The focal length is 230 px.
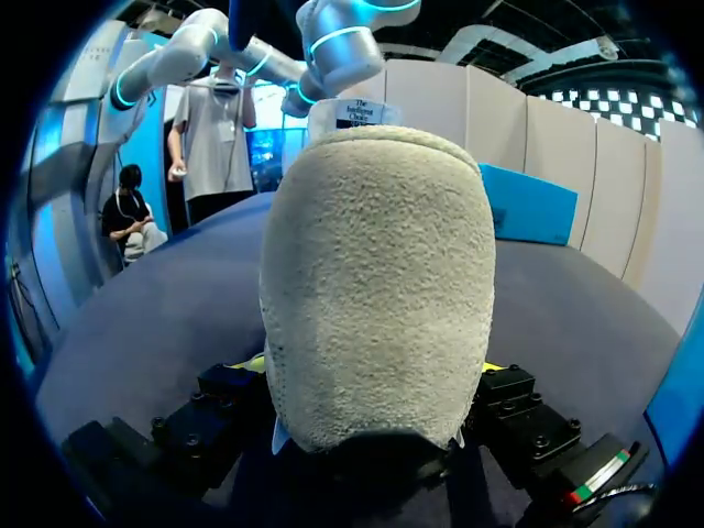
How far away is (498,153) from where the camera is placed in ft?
5.280

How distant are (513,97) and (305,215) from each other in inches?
97.37

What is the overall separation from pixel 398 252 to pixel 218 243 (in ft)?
1.272

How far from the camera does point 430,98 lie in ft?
4.747

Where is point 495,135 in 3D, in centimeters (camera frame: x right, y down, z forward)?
(109.9, -116.0, 152.8)

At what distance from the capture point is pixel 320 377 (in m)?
0.054

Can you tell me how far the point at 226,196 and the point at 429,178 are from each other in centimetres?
119.2

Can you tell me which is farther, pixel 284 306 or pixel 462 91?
pixel 462 91

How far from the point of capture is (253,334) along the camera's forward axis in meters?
0.159

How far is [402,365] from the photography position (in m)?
0.054

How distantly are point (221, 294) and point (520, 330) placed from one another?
290mm

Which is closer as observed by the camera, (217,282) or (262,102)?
(217,282)

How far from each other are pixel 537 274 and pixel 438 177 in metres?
0.319

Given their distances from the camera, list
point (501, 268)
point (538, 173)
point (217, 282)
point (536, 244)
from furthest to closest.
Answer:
point (538, 173) > point (536, 244) > point (501, 268) > point (217, 282)

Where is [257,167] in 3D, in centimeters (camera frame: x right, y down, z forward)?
(-104.4, -97.8, 187.6)

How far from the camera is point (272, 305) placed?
0.201ft

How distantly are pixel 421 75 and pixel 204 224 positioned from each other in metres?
1.945

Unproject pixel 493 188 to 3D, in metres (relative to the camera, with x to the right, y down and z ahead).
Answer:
(0.232, -0.152, 0.365)

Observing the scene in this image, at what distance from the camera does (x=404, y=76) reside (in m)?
1.408

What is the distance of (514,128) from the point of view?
1.518 m

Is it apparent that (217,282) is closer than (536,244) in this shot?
Yes

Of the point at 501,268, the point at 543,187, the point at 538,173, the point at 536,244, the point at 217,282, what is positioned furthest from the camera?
the point at 538,173

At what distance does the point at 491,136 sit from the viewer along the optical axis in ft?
5.011
